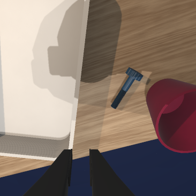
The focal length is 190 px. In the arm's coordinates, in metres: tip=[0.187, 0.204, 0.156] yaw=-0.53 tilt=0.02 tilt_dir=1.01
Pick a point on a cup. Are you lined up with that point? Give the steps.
Cup: at (187, 114)
Where the gripper would land: (83, 91)
Error right in the picture ≈ 0.153 m
Error up in the picture ≈ -0.028 m
Picture right, in the arm's axes = (cos(yaw), sin(yaw)) = (cos(-0.53), sin(-0.53)) = (0.863, -0.506)
Picture up, in the arm's axes = (-sin(yaw), cos(yaw)) = (0.506, 0.863)
Move = error right × picture right + error up × picture up = 0.153 × (0.863, -0.506) + (-0.028) × (0.506, 0.863) = (0.118, -0.102) m
New position = tip + move = (0.187, 0.204) + (0.118, -0.102) = (0.305, 0.102) m
Distance to move = √(0.118² + (-0.102)²) = 0.156 m
Lined up (within 0.02 m)? 0.156 ≥ 0.02, so no
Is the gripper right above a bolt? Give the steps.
Bolt: at (127, 85)
Where the gripper would land: (83, 91)
Error right in the picture ≈ 0.064 m
Error up in the picture ≈ 0.014 m
Picture right, in the arm's axes = (cos(yaw), sin(yaw)) = (cos(-0.53), sin(-0.53)) = (0.863, -0.506)
Picture up, in the arm's axes = (-sin(yaw), cos(yaw)) = (0.506, 0.863)
Move = error right × picture right + error up × picture up = 0.064 × (0.863, -0.506) + 0.014 × (0.506, 0.863) = (0.062, -0.020) m
New position = tip + move = (0.187, 0.204) + (0.062, -0.020) = (0.249, 0.184) m
Distance to move = √(0.062² + (-0.020)²) = 0.065 m
Lined up (within 0.02 m)? 0.065 ≥ 0.02, so no
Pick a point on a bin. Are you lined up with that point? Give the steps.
Bin: at (20, 63)
Where the gripper would land: (83, 91)
Error right in the picture ≈ -0.091 m
Error up in the picture ≈ 0.044 m
Picture right, in the arm's axes = (cos(yaw), sin(yaw)) = (cos(-0.53), sin(-0.53)) = (0.863, -0.506)
Picture up, in the arm's axes = (-sin(yaw), cos(yaw)) = (0.506, 0.863)
Move = error right × picture right + error up × picture up = -0.091 × (0.863, -0.506) + 0.044 × (0.506, 0.863) = (-0.056, 0.084) m
New position = tip + move = (0.187, 0.204) + (-0.056, 0.084) = (0.131, 0.288) m
Distance to move = √((-0.056)² + 0.084²) = 0.101 m
Lined up (within 0.02 m)? 0.101 ≥ 0.02, so no
